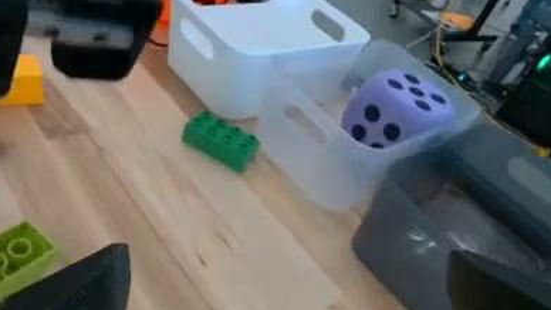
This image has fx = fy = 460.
the green brick at <216, 137> width estimate ... 3 centimetres
the purple die depth value ... 42 centimetres
distance from camera to the green brick at <216, 137> ... 41 centimetres
the green brick at <216, 137> length estimate ... 6 centimetres
